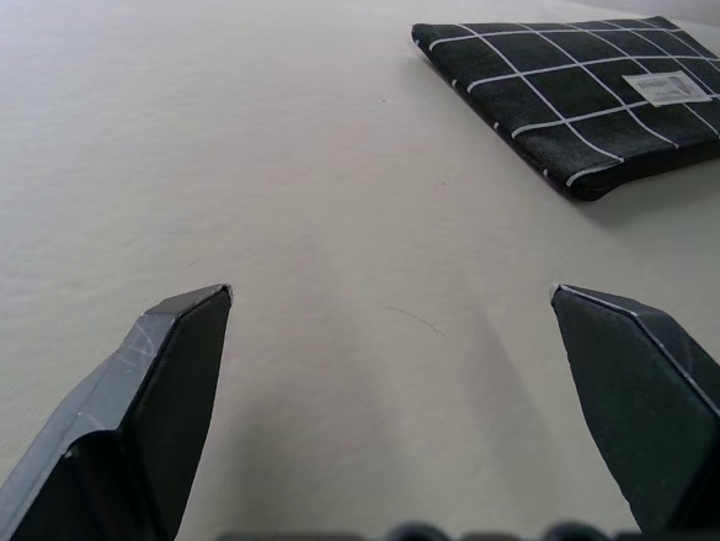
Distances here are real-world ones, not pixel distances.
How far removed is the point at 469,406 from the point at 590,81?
18.3 cm

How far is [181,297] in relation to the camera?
8.9 centimetres

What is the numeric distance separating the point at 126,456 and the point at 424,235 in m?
0.121

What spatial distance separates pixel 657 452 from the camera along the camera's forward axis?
0.069 metres

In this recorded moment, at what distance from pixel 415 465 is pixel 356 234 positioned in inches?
2.92

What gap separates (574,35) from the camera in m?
0.263

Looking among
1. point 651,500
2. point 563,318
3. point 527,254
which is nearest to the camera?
point 651,500

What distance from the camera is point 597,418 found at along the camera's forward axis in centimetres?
8.6

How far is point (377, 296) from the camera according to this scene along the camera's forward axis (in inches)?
5.63

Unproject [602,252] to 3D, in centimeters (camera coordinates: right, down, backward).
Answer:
(8.8, -0.7, -17.6)

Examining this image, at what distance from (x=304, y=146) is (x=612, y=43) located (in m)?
0.196

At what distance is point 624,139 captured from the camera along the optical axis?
8.03 inches

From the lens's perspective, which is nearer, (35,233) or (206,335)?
(206,335)

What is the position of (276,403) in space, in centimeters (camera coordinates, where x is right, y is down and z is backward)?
(-2.0, 3.2, -11.4)

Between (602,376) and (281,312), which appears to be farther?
(281,312)

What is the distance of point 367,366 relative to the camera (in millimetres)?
126

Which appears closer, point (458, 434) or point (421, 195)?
point (458, 434)

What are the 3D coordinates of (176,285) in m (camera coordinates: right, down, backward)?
(-0.049, 0.004, -0.130)

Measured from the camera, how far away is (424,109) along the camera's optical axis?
8.72 inches

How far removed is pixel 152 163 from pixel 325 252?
6.6cm

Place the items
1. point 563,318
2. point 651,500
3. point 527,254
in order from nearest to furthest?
point 651,500 → point 563,318 → point 527,254

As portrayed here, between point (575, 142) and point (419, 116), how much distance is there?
6.6cm

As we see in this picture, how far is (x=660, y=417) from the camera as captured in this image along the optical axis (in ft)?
0.226
